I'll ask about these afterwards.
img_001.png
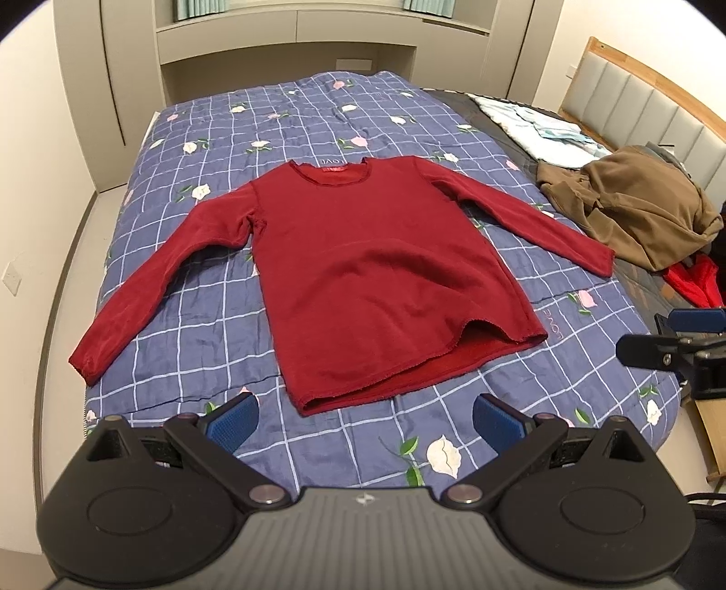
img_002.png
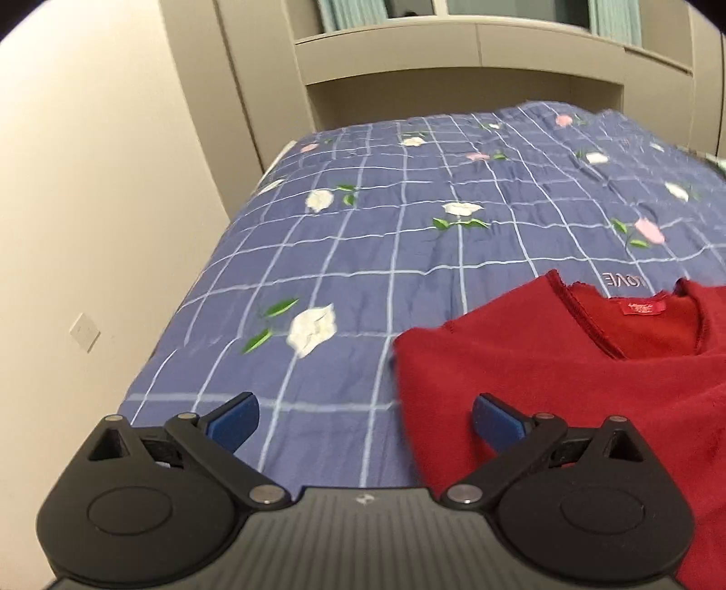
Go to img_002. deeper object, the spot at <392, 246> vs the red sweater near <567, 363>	The spot at <392, 246>
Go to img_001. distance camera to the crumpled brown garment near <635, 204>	0.681 m
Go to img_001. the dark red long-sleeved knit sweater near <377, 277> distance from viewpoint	0.487 m
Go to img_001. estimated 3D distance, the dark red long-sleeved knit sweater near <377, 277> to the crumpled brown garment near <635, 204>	0.802 m
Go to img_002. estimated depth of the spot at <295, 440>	0.201 m
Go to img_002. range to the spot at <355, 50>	0.980 m
